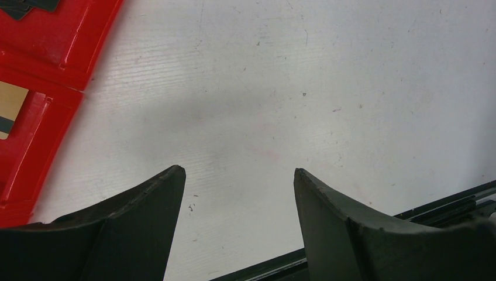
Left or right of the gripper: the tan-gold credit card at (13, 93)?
That's left.
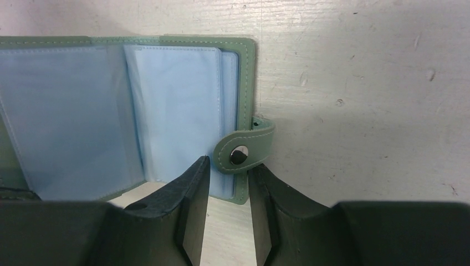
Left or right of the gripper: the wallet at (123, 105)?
That's left.
